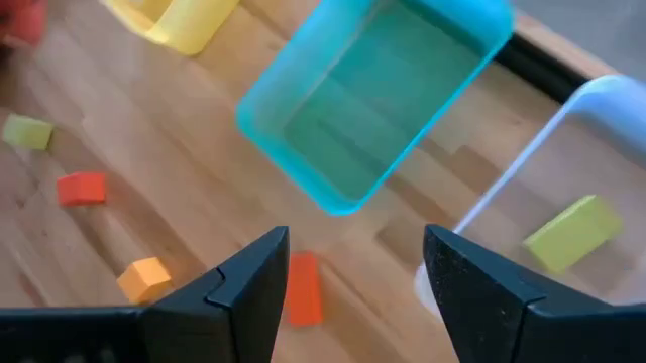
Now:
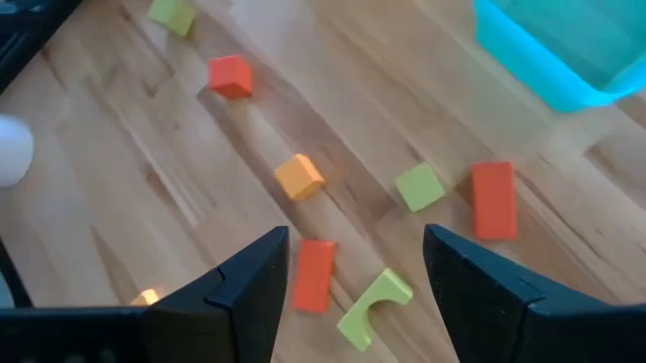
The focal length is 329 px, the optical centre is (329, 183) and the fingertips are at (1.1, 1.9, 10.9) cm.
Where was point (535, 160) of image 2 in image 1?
[337, 245]
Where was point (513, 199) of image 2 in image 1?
[317, 284]
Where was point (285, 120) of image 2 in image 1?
[135, 223]
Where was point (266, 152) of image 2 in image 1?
[122, 254]
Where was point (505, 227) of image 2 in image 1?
[310, 312]
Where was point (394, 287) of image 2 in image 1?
out of view
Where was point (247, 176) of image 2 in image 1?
[108, 277]
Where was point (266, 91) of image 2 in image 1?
[118, 197]
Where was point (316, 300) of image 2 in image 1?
out of view
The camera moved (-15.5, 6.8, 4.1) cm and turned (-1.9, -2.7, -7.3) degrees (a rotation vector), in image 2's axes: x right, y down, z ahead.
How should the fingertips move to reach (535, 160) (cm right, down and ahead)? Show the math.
In image 1: (337, 245)
Lens distortion: small
Without the rotation = (337, 245) rotated by (1.9, 2.7, 7.3) degrees = (345, 235)
Parallax in x = 345 − 535 = -190 px
Pixels from centre = 345 − 329 = 16 px
Depth = (focal length × move right − pixels from centre × move ahead) ÷ parallax = (329 × (-15.5) − 16 × 4.1) ÷ (-190) = (-5099.5 − 65.6) ÷ (-190) = -5165.1 ÷ (-190) = 27.2 cm
Right of the camera ≈ 17.2 cm
Down from the camera ≈ -1.9 cm
Offset = (right, down, depth) − fingertips = (17.2, -1.9, 27.2) − (1.1, 1.9, 10.9) = (16.1, -3.8, 16.3) cm
Is that point where the fingertips would close? no
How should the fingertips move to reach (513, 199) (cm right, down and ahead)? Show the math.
In image 1: (317, 284)
Lens distortion: small
Without the rotation = (317, 284) rotated by (1.9, 2.7, 7.3) degrees = (321, 271)
Parallax in x = 321 − 513 = -192 px
Pixels from centre = 321 − 329 = -8 px
Depth = (focal length × move right − pixels from centre × move ahead) ÷ parallax = (329 × (-15.5) − (-8) × 4.1) ÷ (-192) = (-5099.5 − (-32.8)) ÷ (-192) = -5066.7 ÷ (-192) = 26.4 cm
Right of the camera = (x − centre x) × depth ÷ focal length = (513 − 329) × 26.4 ÷ 329 = 14.8 cm
Down from the camera = (y − centre y) × depth ÷ focal length = (199 − 183) × 26.4 ÷ 329 = 1.3 cm
Offset = (right, down, depth) − fingertips = (14.8, 1.3, 26.4) − (1.1, 1.9, 10.9) = (13.7, -0.6, 15.5) cm
Is that point where the fingertips would close? no
